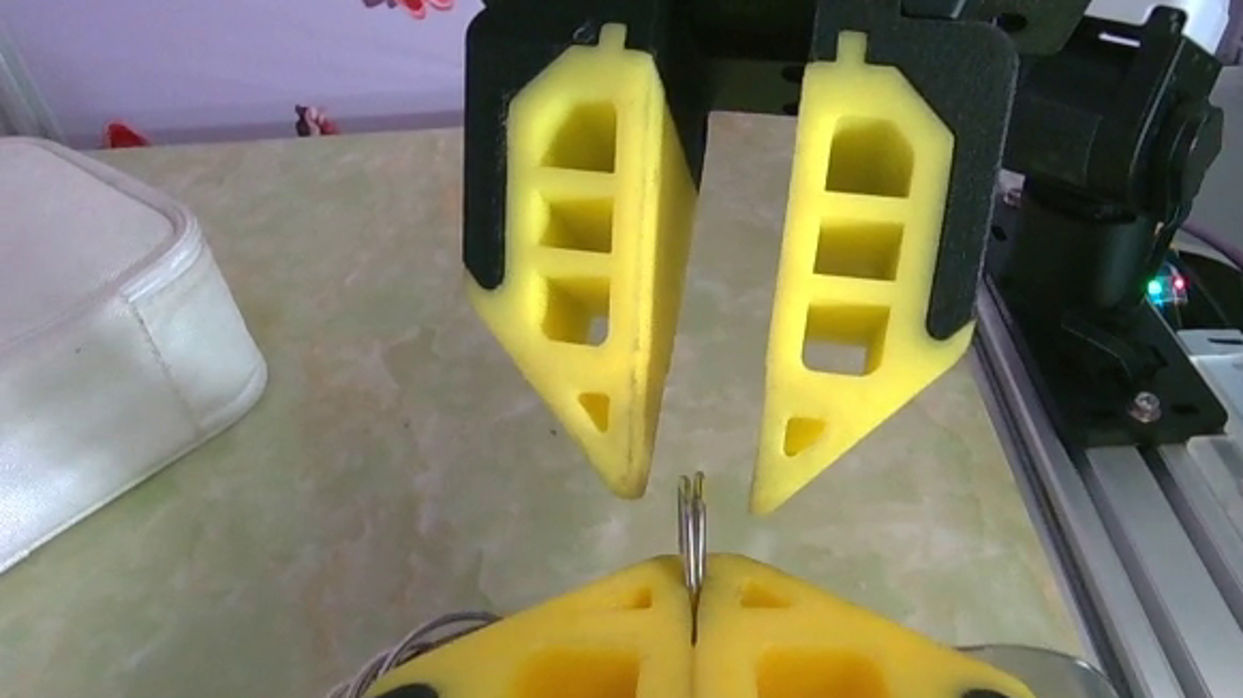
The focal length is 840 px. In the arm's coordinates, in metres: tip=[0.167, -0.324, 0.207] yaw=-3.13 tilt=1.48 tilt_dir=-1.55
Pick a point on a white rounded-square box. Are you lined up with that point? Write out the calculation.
White rounded-square box: pixel (86, 330)
Spot straight below the gripper: below the image
Gap right in the image ≈ -0.258 m
Gap up in the image ≈ 0.198 m
Image right, in the arm's axes = (cos(yaw), sin(yaw)) = (cos(-3.13), sin(-3.13)) = (-1.000, -0.012)
Image up, in the arm's axes = (-sin(yaw), cos(yaw)) = (0.012, -1.000)
Move = gap right × image right + gap up × image up = -0.258 × (-1.000, -0.012) + 0.198 × (0.012, -1.000) = (0.260, -0.195) m
Goal = tip + move = (0.167, -0.324) + (0.260, -0.195) = (0.427, -0.519) m
Distance to move = √(0.260² + (-0.195)²) = 0.325 m
Lined up (within 0.02 m)? 0.325 ≥ 0.02, so no
